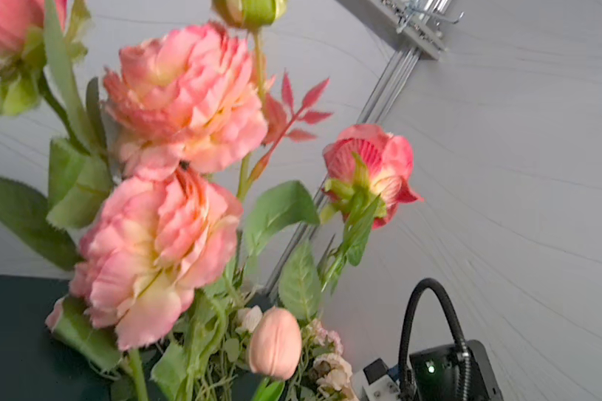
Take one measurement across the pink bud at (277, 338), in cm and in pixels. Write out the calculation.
Real size: about 4.0 cm
Edge pixels: (267, 376), (286, 309)
Size in pixels = sqrt((286 - 267)^2 + (376 - 309)^2) = 70 px
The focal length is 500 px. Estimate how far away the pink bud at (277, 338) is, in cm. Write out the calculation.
Distance from the camera = focal length * real size / size in pixels = 500 * 4.0 / 70 = 28.6 cm
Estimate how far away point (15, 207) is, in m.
0.211
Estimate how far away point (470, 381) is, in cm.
44.9
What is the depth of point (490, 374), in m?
0.465
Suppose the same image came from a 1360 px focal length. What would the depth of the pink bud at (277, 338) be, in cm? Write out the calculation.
Distance from the camera = focal length * real size / size in pixels = 1360 * 4.0 / 70 = 77.7 cm
